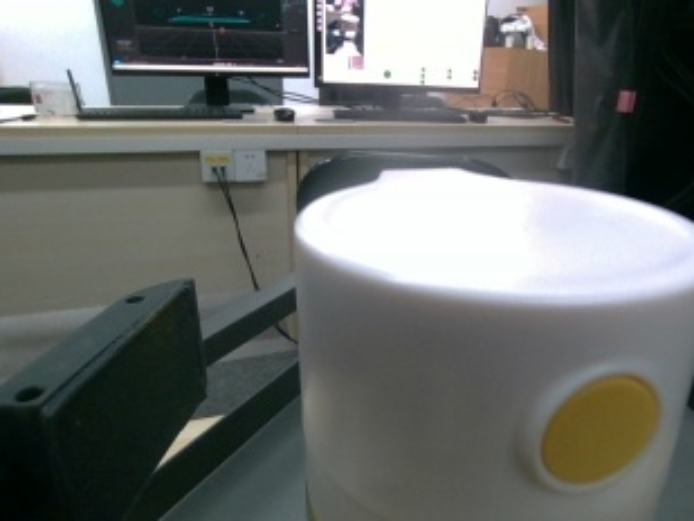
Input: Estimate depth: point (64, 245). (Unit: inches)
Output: Approx. 52.9 inches.
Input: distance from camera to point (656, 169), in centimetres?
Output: Approx. 125.9 centimetres.
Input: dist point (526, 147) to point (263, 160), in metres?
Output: Approx. 0.853 metres.
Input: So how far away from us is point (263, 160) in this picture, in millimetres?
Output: Approx. 1379 millimetres.
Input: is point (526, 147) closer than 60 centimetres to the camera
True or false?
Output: False.
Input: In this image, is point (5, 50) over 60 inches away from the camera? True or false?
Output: True.
